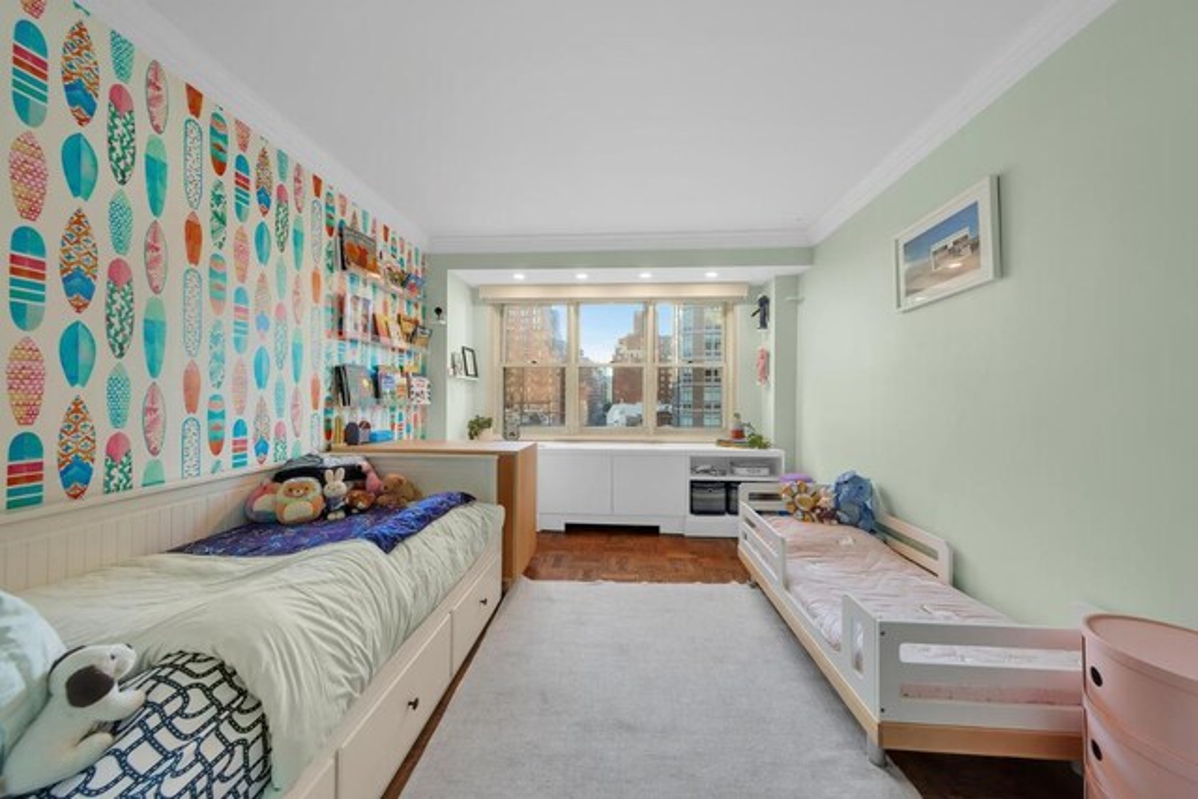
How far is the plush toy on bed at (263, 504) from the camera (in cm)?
207.0
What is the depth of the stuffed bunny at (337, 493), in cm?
220.1
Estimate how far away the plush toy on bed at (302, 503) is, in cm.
209.7
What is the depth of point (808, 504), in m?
2.98
